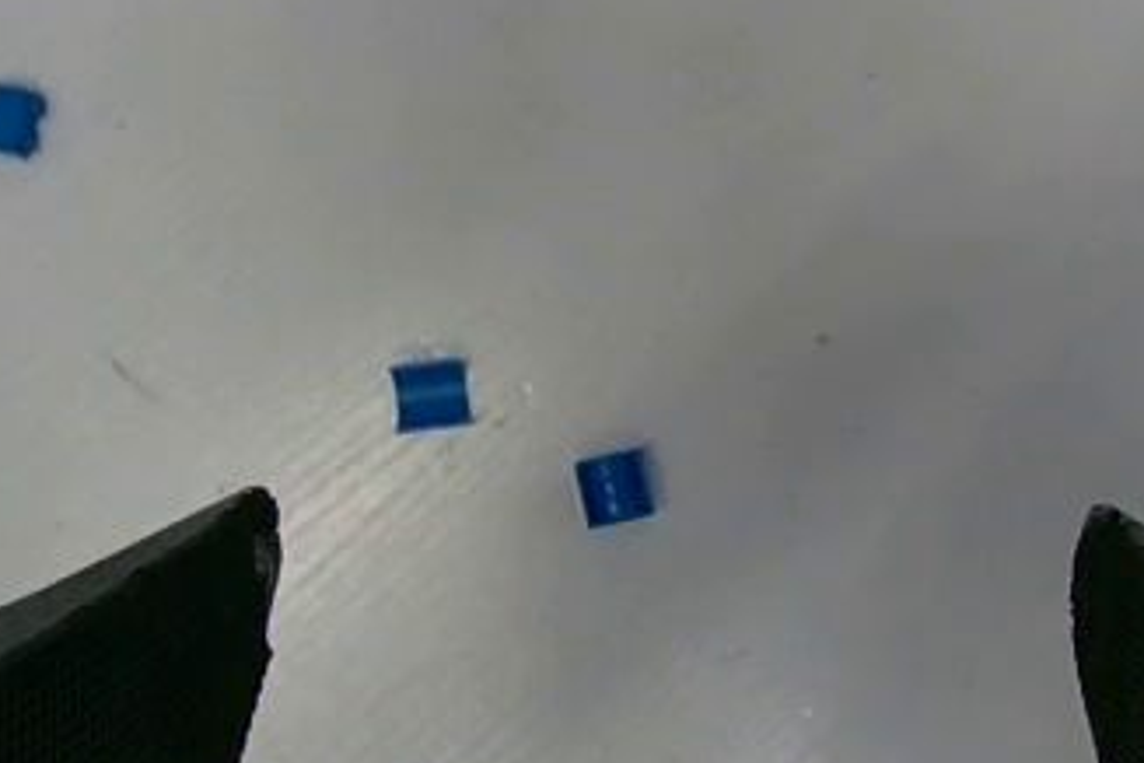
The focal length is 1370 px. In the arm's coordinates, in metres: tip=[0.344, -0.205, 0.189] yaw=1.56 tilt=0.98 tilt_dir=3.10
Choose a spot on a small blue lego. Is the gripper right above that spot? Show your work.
Small blue lego: at (428, 386)
Where the gripper would land: (671, 507)
Error right in the image ≈ -0.056 m
Error up in the image ≈ 0.027 m
Image right, in the arm's axes = (cos(yaw), sin(yaw)) = (cos(1.56), sin(1.56)) = (0.011, 1.000)
Image up, in the arm's axes = (-sin(yaw), cos(yaw)) = (-1.000, 0.011)
Move = error right * image right + error up * image up = -0.056 * (0.011, 1.000) + 0.027 * (-1.000, 0.011) = (-0.028, -0.056) m
Target = tip + move = (0.344, -0.205) + (-0.028, -0.056) = (0.316, -0.261) m
Distance to move = sqrt((-0.028)^2 + (-0.056)^2) = 0.063 m
Lined up (within 0.02 m)? 0.063 >= 0.02, so no
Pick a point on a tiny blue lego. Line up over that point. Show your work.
Tiny blue lego: at (613, 477)
Where the gripper would land: (671, 507)
Error right in the image ≈ -0.013 m
Error up in the image ≈ 0.007 m
Image right, in the arm's axes = (cos(yaw), sin(yaw)) = (cos(1.56), sin(1.56)) = (0.011, 1.000)
Image up, in the arm's axes = (-sin(yaw), cos(yaw)) = (-1.000, 0.011)
Move = error right * image right + error up * image up = -0.013 * (0.011, 1.000) + 0.007 * (-1.000, 0.011) = (-0.007, -0.013) m
Target = tip + move = (0.344, -0.205) + (-0.007, -0.013) = (0.337, -0.218) m
Distance to move = sqrt((-0.007)^2 + (-0.013)^2) = 0.015 m
Lined up before the move (within 0.02 m)? 0.015 < 0.02, so yes
